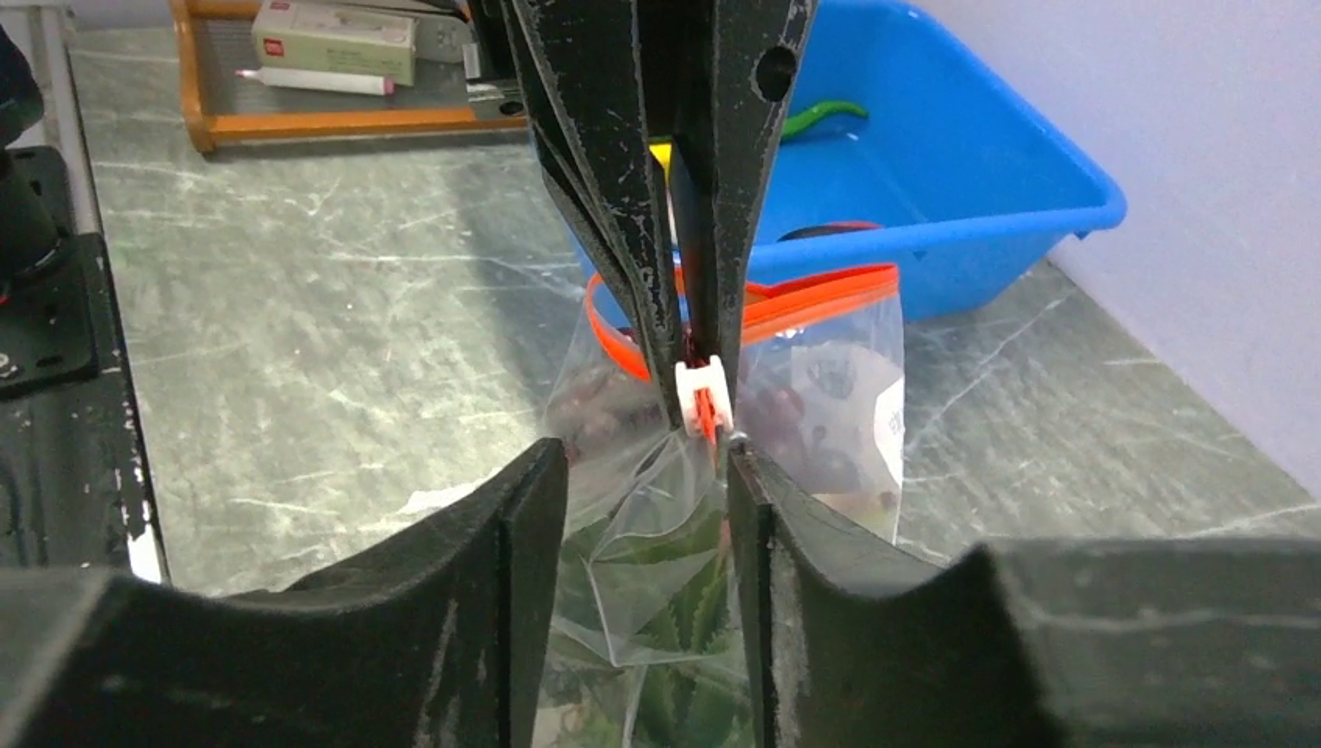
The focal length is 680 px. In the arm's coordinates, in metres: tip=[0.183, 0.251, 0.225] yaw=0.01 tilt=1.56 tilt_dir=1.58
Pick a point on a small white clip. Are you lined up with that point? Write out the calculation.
Small white clip: pixel (703, 377)
Going straight down, the gripper lands at: (555, 703)
Gap right in the image: about 0.010 m
Gap up in the image: about 0.014 m
Image right, in the arm's axes = (cos(yaw), sin(yaw)) = (cos(0.01), sin(0.01)) = (1.000, 0.010)
Image up, in the arm's axes = (-sin(yaw), cos(yaw)) = (-0.010, 1.000)
Move = gap right * image right + gap up * image up = 0.010 * (1.000, 0.010) + 0.014 * (-0.010, 1.000) = (0.010, 0.014) m
Target = tip + move = (0.183, 0.251) + (0.010, 0.014) = (0.193, 0.265) m
Distance to move = sqrt(0.010^2 + 0.014^2) = 0.017 m
Lined up (within 0.02 m)? 0.017 < 0.02, so yes
